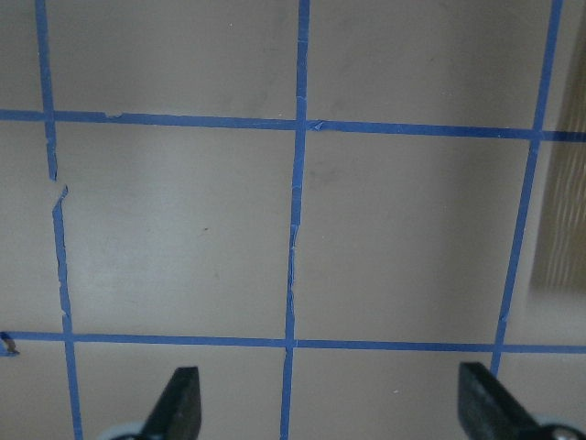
<question>Is it more than 95 cm from the camera to point (283, 33)?</question>
<answer>no</answer>
<question>Estimate the real-world distance between point (283, 33) and point (122, 126).</question>
<answer>roughly 17.8 cm</answer>
<question>What's the depth to point (113, 70)?</question>
<answer>roughly 39.9 cm</answer>
<question>how far apart point (117, 85) and point (507, 102)</question>
<answer>roughly 37.7 cm</answer>
<question>How far is it from point (113, 70) over to point (398, 168)?</question>
<answer>roughly 29.1 cm</answer>
<question>Looking at this photo, what's the depth of point (122, 126)?</question>
<answer>roughly 41.2 cm</answer>
<question>Depth estimate for point (398, 168), please.</question>
<answer>roughly 42.9 cm</answer>
